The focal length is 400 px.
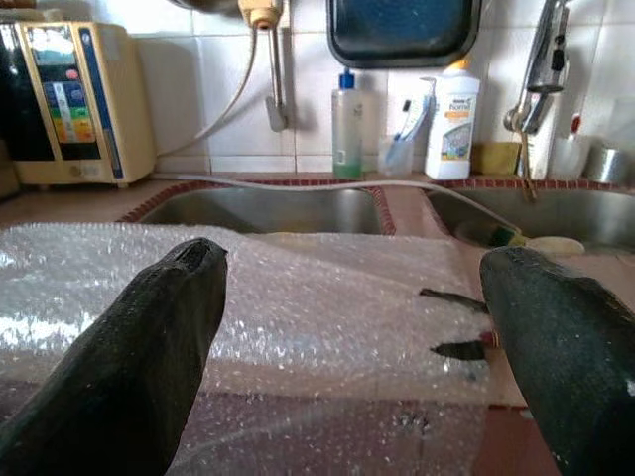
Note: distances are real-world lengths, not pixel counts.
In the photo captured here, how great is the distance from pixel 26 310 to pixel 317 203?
0.52 m

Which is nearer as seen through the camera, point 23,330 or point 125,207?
point 23,330

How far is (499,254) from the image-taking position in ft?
0.31

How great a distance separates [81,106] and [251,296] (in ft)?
1.81

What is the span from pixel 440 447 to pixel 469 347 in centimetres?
11.7

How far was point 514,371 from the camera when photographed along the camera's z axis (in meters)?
0.09

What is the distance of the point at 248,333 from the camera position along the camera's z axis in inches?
13.11

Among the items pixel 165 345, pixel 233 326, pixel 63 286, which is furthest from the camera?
pixel 63 286

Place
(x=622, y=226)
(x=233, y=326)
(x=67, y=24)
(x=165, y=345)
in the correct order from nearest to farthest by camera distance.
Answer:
(x=165, y=345), (x=233, y=326), (x=67, y=24), (x=622, y=226)

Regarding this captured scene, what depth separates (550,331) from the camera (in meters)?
0.07

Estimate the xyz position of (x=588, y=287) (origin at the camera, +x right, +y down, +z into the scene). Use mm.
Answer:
(50, 10, 72)

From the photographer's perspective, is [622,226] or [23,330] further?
[622,226]

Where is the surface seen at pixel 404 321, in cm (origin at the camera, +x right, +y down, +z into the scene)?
(7.5, 7.7, 33.3)

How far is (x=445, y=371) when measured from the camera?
0.31 meters

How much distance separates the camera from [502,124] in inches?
31.49

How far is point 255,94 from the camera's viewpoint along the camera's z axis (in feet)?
2.69

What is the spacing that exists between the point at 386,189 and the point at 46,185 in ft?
2.17

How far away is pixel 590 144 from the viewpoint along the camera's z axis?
0.75 meters

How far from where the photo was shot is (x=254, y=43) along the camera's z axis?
674 millimetres

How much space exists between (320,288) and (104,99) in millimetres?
562

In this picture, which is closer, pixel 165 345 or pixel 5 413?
pixel 165 345

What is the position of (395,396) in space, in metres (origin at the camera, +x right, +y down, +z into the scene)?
(0.066, 0.138, 0.327)

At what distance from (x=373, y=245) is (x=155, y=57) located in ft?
2.16
